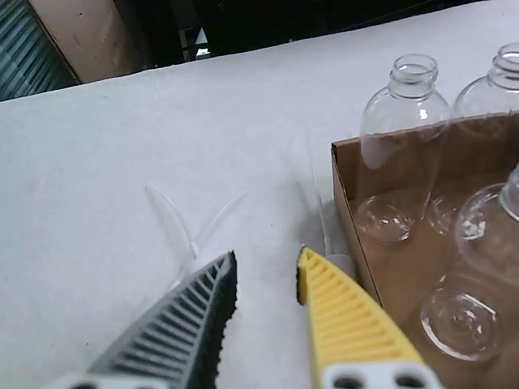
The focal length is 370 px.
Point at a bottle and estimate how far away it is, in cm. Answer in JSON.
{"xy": [399, 156], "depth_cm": 18.8}
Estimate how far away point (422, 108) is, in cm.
16.7
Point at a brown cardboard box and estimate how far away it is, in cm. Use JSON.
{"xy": [399, 275], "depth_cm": 21.7}
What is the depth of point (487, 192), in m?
0.134
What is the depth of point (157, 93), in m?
0.395
